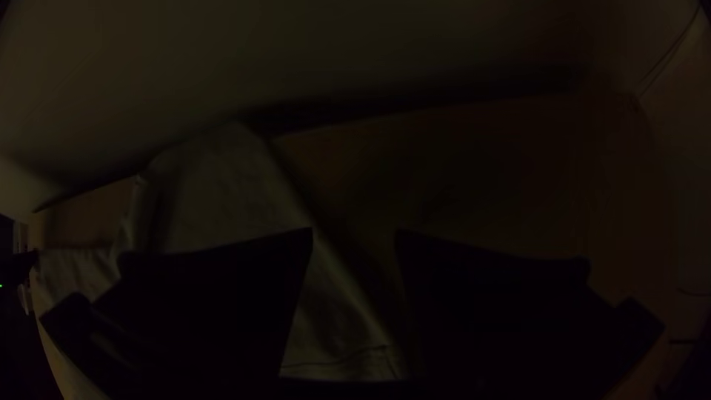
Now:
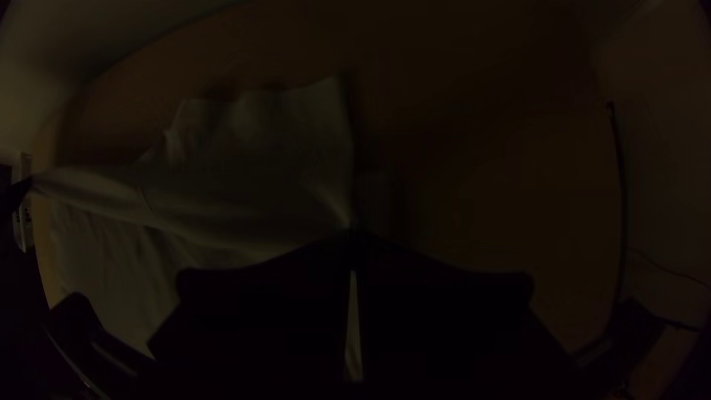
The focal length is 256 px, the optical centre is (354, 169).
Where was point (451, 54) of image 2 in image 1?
[557, 245]
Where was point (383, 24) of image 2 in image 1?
[466, 210]
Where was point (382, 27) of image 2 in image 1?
[465, 215]
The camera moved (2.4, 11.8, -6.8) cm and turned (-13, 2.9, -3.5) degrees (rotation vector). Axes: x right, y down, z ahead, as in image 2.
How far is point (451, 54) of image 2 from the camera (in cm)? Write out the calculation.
Match in image 1: (557, 245)
Lens distortion: too large to triangulate
Depth by eye ≈ 18.2 cm
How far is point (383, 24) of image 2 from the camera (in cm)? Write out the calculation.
Match in image 1: (466, 210)
Lens distortion: too large to triangulate
Depth by eye ≈ 18.8 cm
